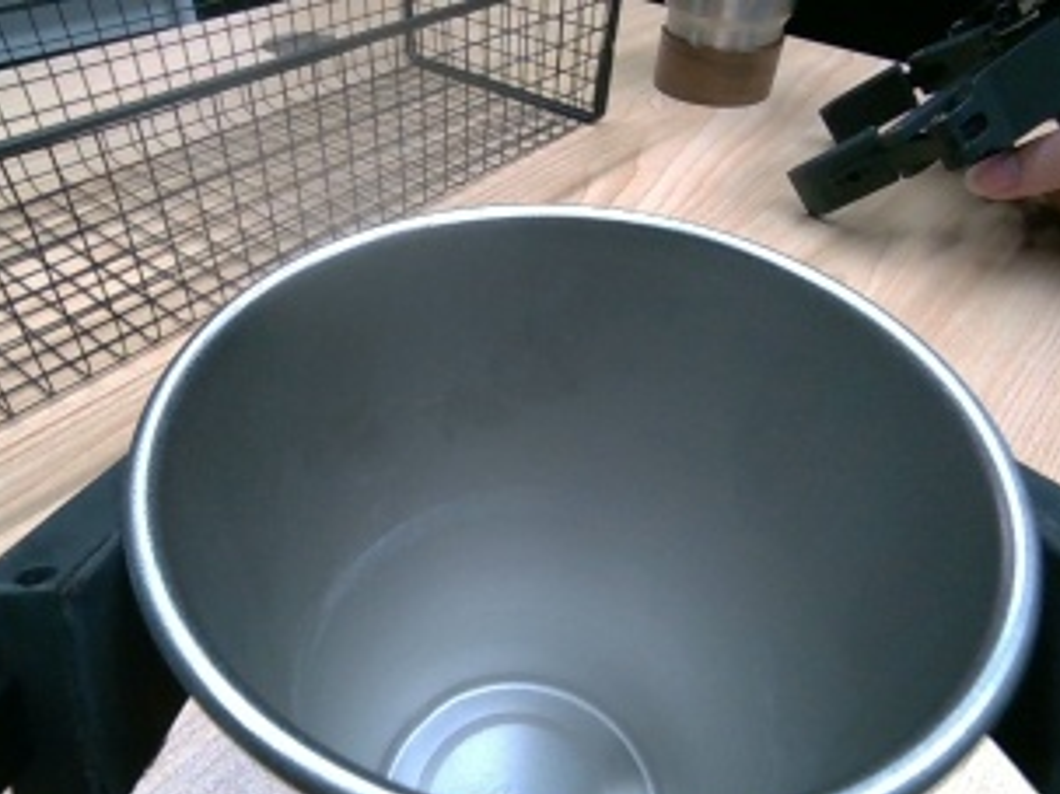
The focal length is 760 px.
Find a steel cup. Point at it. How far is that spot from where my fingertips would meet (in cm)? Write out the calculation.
Where the fingertips would meet: at (548, 463), depth ≈ 11.2 cm
Steel cup: at (578, 526), depth ≈ 12.9 cm
Ahead = object depth - fingertip depth = 12.9 - 11.2 = 1.7 cm
Right of the fingertips ≈ 0.7 cm
Down from the fingertips ≈ 1.2 cm
Straight-line distance = √(ahead² + right² + down²) = √(1.7² + 0.7² + 1.2²) = 2.2 cm
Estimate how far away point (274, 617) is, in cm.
8.9
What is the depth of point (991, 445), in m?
0.066
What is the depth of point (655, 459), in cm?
11.0
